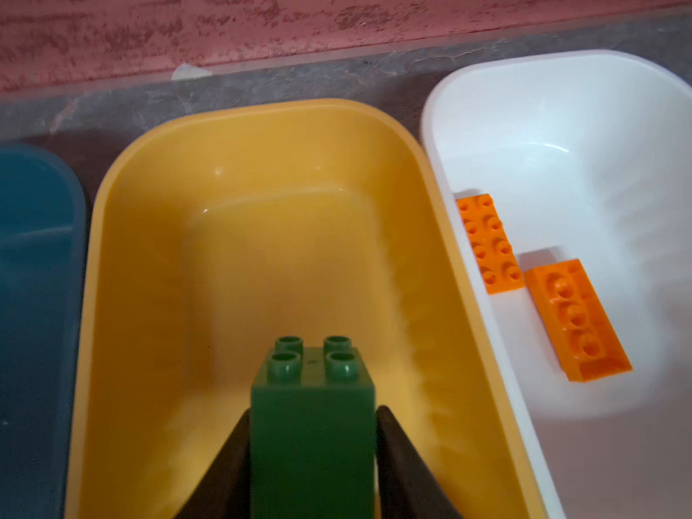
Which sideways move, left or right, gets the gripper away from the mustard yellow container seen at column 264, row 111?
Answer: right
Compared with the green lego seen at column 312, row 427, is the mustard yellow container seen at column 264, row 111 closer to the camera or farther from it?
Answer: farther
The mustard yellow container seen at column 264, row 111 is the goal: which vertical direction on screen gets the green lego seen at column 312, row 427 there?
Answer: up
